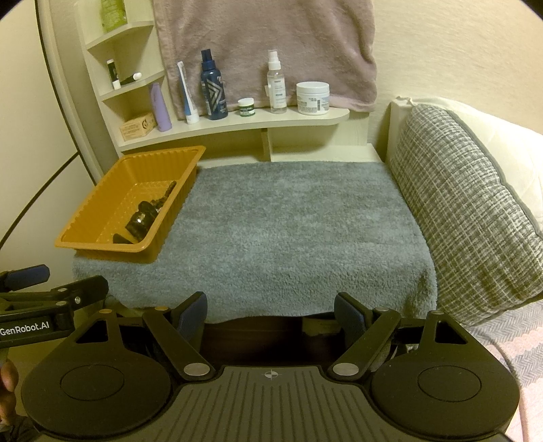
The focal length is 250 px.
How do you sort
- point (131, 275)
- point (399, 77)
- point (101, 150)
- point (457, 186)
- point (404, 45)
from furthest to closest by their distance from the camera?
1. point (101, 150)
2. point (399, 77)
3. point (404, 45)
4. point (131, 275)
5. point (457, 186)

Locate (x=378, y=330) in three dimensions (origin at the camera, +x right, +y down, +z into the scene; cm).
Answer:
(3.6, 3.1, 7.3)

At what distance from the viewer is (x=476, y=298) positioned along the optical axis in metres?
0.240

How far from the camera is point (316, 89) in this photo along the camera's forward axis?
0.395 metres

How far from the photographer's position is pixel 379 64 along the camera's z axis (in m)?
0.417

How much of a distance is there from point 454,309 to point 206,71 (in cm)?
58.0

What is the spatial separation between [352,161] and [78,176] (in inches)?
27.06

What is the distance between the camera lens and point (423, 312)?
0.950 ft

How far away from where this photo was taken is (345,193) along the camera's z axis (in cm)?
40.6

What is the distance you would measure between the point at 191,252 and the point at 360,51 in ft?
1.576

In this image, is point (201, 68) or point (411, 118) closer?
point (411, 118)

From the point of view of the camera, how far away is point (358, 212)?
37.1cm

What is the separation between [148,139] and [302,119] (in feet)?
1.051

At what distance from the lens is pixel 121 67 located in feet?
1.350

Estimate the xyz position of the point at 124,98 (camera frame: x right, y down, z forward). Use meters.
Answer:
(-0.342, -0.321, 0.458)

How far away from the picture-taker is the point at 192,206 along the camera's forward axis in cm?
42.8

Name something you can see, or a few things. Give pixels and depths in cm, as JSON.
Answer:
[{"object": "checked grey pillow", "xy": [465, 210], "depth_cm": 25.7}]

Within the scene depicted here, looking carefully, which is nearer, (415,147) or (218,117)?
(415,147)
